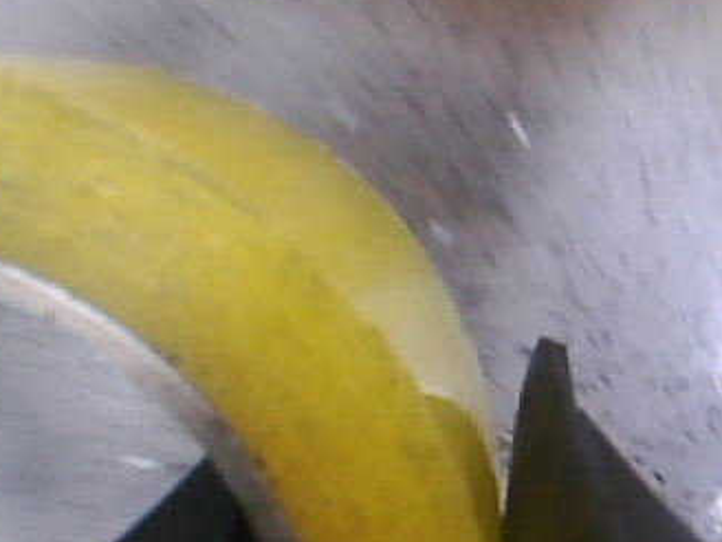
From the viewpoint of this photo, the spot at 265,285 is 9.1 cm away.
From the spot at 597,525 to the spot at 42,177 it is 5.4 cm.
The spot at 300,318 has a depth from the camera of 9.2 cm.
